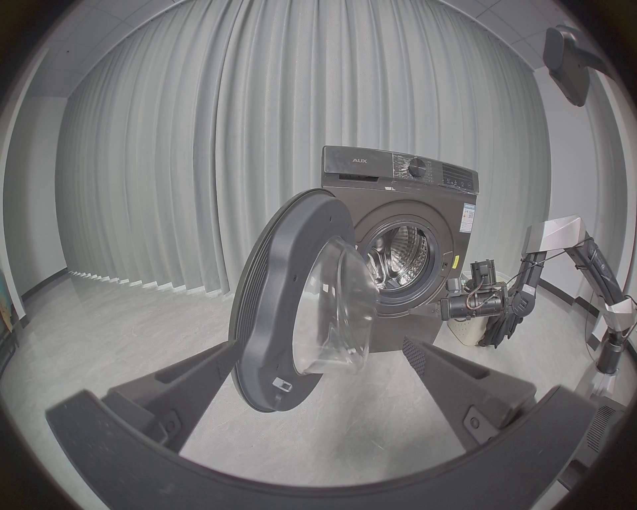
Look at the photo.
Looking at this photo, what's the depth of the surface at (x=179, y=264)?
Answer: about 1139 mm
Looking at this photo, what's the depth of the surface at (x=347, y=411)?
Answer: about 483 mm
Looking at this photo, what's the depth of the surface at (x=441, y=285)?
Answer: about 612 mm
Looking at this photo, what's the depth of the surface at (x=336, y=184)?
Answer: about 496 mm
